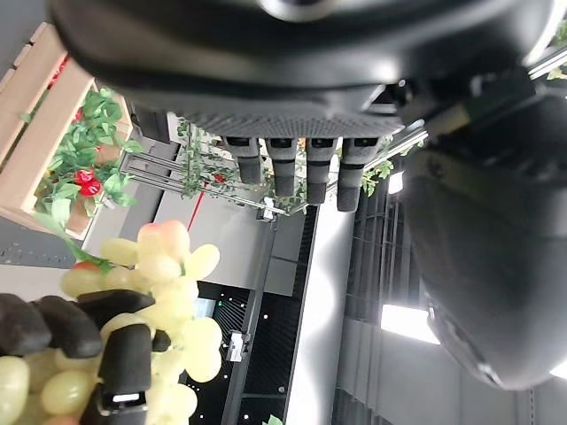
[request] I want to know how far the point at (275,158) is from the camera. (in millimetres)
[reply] 161mm
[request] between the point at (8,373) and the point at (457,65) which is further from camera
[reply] the point at (8,373)
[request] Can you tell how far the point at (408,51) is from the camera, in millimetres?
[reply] 44mm
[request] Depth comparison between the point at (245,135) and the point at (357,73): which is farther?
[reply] the point at (245,135)
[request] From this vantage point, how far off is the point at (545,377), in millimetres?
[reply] 73mm
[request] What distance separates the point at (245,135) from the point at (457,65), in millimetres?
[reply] 62mm
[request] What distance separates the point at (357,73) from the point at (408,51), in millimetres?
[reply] 9mm
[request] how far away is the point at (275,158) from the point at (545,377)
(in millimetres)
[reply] 145mm
